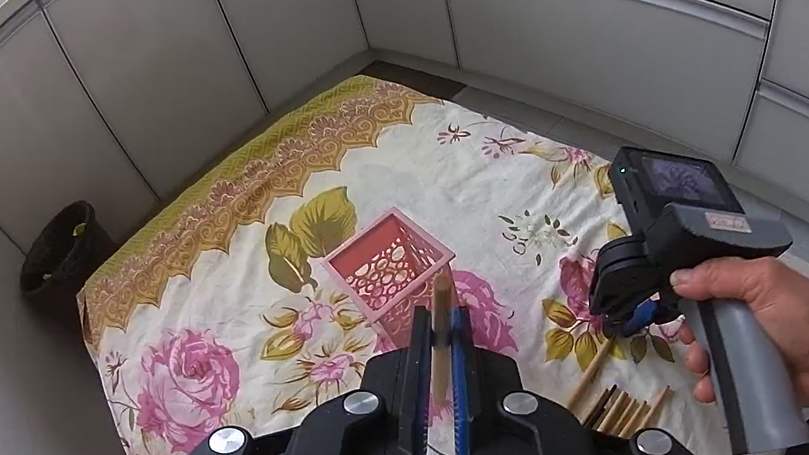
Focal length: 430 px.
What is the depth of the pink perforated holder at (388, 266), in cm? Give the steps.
Real size ≈ 7.9 cm
Edges: (359, 309), (423, 230)
Size in the image = √((423 − 359)² + (309 − 230)²) = 102 px
Depth = focal length × real size ÷ size in the image = 430 × 7.9 ÷ 102 = 33.3 cm
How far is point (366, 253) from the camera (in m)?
0.351
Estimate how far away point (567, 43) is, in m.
0.844
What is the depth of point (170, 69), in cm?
86.3
